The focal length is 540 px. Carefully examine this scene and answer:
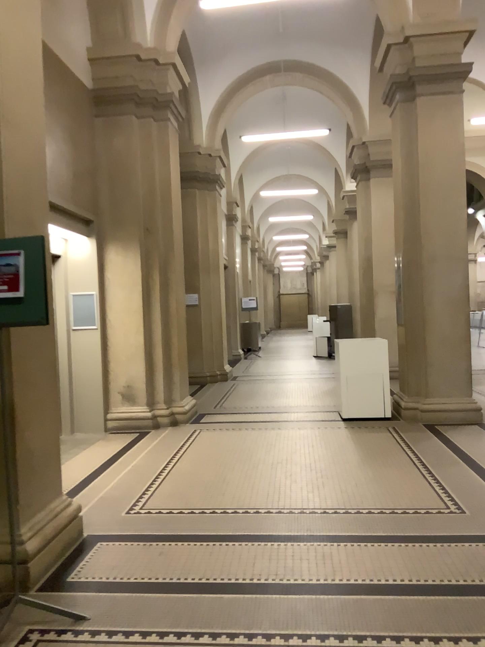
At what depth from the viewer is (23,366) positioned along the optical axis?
2.98 m

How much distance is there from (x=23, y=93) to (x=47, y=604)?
8.79ft

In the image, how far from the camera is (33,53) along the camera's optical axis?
307 centimetres

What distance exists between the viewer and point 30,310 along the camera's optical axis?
2.42m

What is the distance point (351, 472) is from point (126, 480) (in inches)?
74.8

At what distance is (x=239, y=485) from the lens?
14.2 ft

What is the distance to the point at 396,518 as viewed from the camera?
11.7 ft

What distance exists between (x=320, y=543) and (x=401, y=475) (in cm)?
137

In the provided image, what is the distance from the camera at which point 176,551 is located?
10.6 feet

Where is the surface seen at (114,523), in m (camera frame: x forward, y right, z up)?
(3.69, -0.89, -1.38)

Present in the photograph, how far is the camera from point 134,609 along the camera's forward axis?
2.62 m

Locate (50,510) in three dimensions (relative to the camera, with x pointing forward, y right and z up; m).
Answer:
(3.25, -1.17, -1.14)

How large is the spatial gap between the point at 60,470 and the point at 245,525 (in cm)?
129

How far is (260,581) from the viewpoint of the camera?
2.84m

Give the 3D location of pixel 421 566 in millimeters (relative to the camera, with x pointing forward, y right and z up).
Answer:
(2941, 978, -1341)

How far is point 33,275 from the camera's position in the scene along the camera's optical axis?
7.88ft

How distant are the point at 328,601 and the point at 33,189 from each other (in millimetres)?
2723
